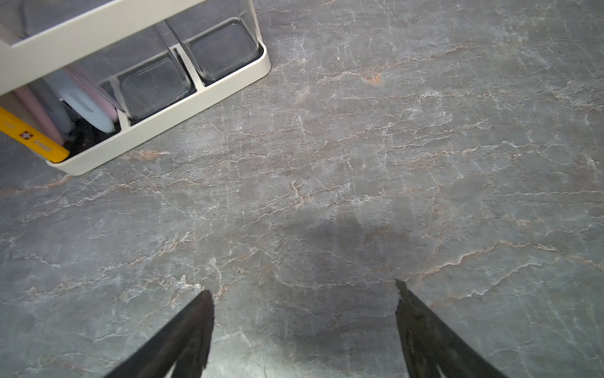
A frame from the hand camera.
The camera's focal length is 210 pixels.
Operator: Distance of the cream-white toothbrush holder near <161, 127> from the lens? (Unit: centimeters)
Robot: 21.4 cm
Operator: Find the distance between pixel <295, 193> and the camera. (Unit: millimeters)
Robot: 185 mm
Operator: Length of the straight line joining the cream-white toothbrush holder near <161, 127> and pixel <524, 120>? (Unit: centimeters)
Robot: 34.9 cm
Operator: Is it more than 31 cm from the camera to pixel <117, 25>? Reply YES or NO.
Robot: NO
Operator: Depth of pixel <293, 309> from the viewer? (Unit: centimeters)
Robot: 15.4 cm
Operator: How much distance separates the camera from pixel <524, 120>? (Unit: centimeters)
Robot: 19.6 cm
